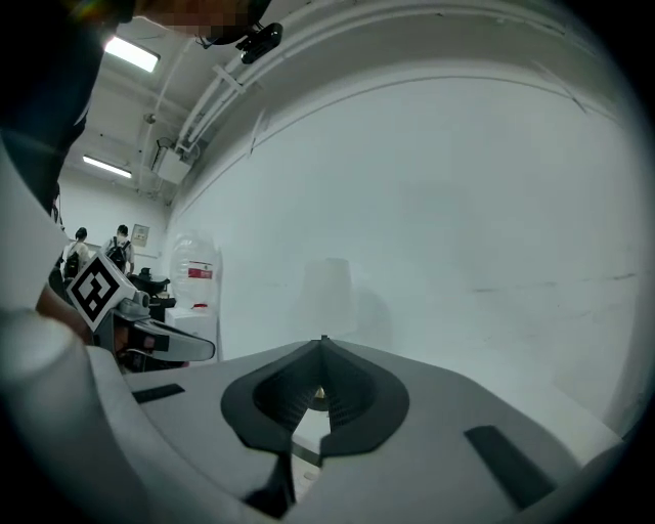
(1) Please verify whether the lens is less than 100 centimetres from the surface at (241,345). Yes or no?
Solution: yes
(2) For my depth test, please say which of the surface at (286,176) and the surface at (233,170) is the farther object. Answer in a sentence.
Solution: Comparing the surface at (233,170) and the surface at (286,176), the more distant object is the surface at (233,170).
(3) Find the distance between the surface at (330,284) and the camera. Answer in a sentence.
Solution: The surface at (330,284) sits 33.5 centimetres from the camera.
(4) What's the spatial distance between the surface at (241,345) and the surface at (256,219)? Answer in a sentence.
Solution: The surface at (256,219) lies at a distance from the surface at (241,345) of about 70.1 centimetres.
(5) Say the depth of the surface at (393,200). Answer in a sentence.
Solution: As far as I can tell, the surface at (393,200) is 46.4 centimetres from the camera.
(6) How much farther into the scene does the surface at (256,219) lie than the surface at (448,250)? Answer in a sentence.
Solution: The extra depth of the surface at (256,219) over the surface at (448,250) is 44.0 centimetres.
